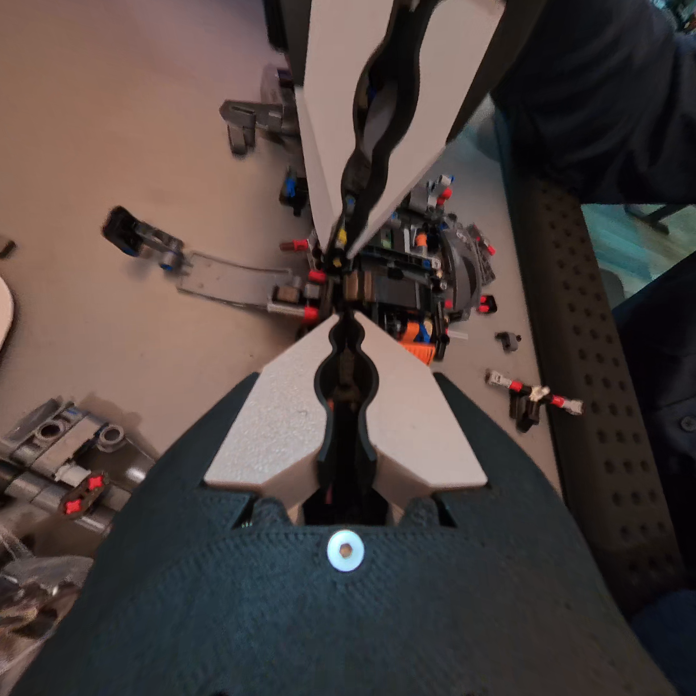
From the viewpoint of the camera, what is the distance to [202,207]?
169mm

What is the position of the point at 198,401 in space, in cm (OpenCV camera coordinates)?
(-7.2, 2.6, 14.1)

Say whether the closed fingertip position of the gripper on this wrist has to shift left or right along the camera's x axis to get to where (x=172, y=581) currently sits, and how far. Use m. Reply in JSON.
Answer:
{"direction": "left", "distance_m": 0.027}

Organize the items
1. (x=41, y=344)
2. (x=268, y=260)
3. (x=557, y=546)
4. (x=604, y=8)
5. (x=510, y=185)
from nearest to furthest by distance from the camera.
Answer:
(x=557, y=546), (x=41, y=344), (x=268, y=260), (x=604, y=8), (x=510, y=185)

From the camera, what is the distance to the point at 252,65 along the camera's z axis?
214 mm

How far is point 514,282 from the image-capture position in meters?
0.268

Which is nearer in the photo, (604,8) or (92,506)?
(92,506)

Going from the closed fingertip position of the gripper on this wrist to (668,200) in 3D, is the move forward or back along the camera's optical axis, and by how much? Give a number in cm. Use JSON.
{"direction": "forward", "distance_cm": 15.8}

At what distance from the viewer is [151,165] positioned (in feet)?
0.538

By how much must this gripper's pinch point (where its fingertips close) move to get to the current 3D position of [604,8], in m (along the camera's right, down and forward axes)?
(0.175, -0.215, 0.047)

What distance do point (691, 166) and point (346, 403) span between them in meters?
0.399

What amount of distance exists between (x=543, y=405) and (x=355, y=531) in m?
0.245

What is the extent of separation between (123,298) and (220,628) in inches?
5.84

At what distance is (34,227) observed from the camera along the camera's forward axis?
13.4cm

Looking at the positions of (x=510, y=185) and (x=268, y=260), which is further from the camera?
(x=510, y=185)

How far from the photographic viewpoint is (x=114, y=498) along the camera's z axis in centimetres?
11.3

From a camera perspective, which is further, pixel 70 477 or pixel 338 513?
pixel 338 513

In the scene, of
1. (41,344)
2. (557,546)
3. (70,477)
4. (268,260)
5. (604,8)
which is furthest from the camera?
(604,8)

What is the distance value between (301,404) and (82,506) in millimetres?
85

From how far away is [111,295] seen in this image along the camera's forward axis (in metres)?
0.139

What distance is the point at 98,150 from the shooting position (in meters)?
0.155

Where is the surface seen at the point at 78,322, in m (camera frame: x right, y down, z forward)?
(-0.121, -0.011, 0.131)

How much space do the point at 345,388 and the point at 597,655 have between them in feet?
0.360

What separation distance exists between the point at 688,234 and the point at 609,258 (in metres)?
1.520

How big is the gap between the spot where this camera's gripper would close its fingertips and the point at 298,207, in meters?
0.092

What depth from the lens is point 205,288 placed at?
0.157m

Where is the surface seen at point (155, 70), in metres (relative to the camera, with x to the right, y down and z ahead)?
(-0.120, -0.173, 0.182)
